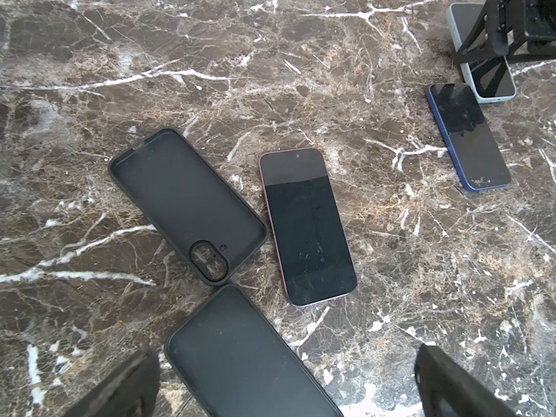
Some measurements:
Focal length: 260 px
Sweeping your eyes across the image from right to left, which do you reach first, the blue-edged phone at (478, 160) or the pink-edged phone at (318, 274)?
the blue-edged phone
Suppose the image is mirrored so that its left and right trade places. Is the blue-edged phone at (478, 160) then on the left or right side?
left
